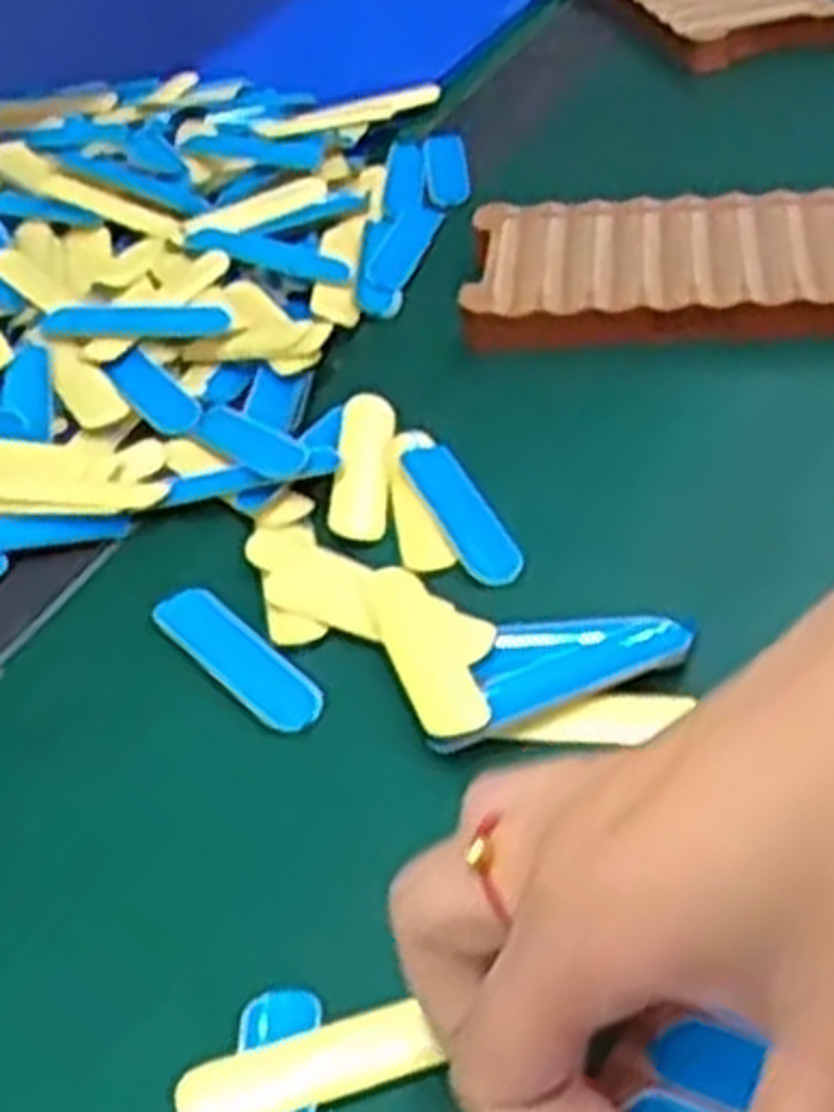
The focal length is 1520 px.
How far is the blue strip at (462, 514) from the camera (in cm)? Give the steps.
Edges: (410, 440), (506, 586)
Actual size ≈ 4.6 cm
Apparent size = √((506 − 410)² + (586 − 440)²) = 175 px
Distance from the camera = focal length × actual size ÷ apparent size = 1520 × 4.6 ÷ 175 = 40.0 cm
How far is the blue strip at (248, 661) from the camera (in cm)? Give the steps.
Edges: (167, 596), (313, 725)
Actual size ≈ 4.7 cm
Apparent size = √((313 − 167)² + (725 − 596)²) = 195 px
Distance from the camera = focal length × actual size ÷ apparent size = 1520 × 4.7 ÷ 195 = 36.6 cm
